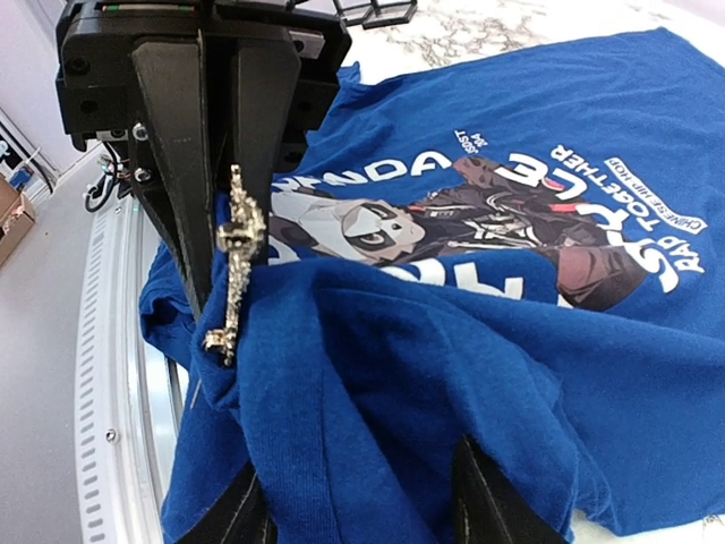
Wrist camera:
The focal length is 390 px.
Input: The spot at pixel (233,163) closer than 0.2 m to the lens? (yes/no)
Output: yes
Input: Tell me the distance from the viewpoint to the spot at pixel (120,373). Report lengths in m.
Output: 0.251 m, roughly.
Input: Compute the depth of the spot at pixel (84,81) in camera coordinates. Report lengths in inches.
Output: I'd say 3.5 in.
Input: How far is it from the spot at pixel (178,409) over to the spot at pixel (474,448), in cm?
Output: Roughly 19.6 cm in a straight line.
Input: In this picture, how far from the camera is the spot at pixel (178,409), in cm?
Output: 21.7 cm from the camera.
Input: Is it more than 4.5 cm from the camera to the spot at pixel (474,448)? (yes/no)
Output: yes
